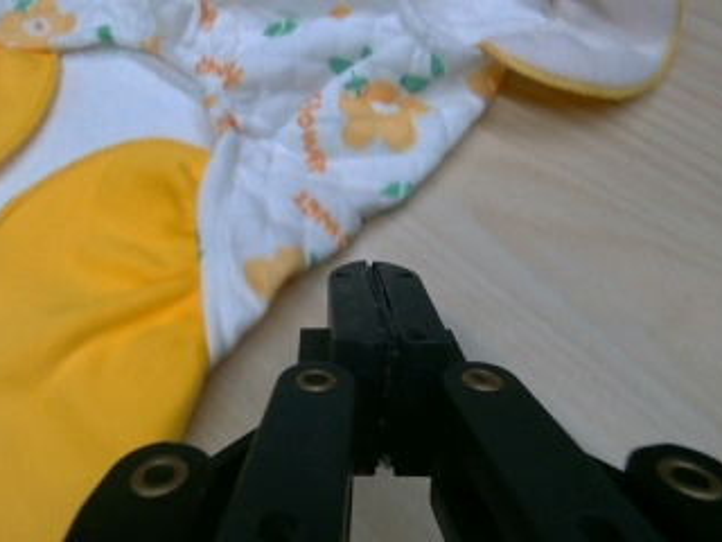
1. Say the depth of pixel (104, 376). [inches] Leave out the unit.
4.8
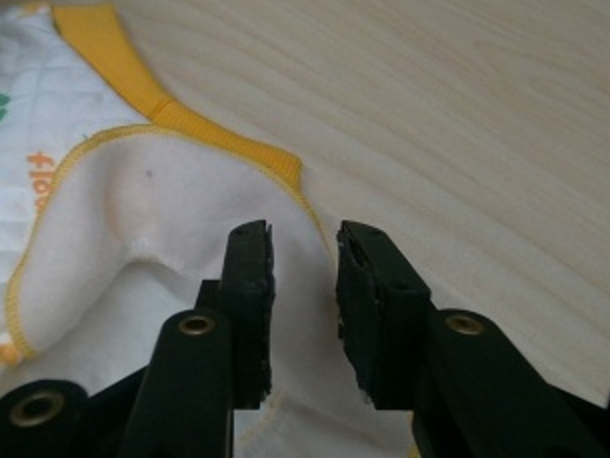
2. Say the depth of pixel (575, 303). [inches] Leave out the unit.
5.9
